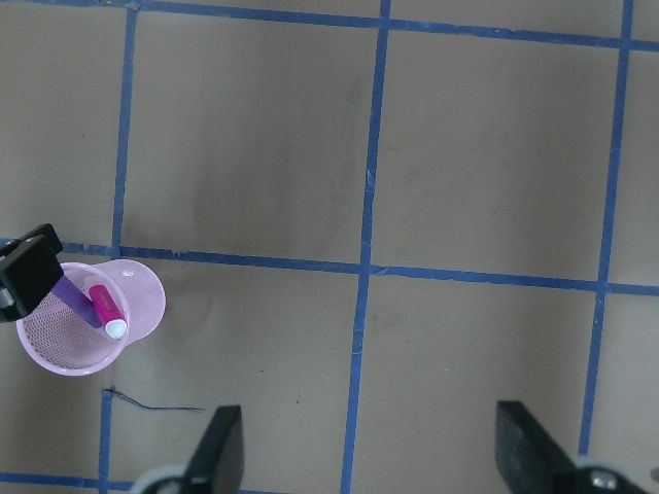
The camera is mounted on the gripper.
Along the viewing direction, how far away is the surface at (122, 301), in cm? 37.9
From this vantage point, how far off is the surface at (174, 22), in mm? 462
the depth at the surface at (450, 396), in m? 0.484
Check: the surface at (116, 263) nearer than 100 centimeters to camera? Yes.
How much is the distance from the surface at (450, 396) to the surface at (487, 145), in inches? 10.0
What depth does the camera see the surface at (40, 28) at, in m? 0.462
